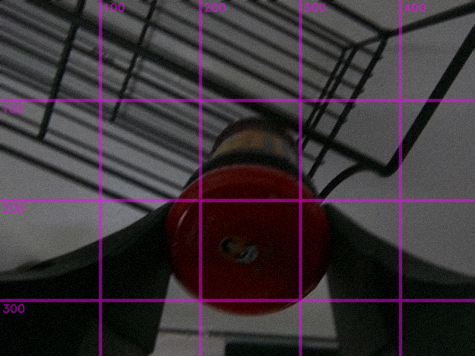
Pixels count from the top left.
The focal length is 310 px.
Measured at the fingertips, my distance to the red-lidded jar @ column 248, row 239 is 0.037 meters.
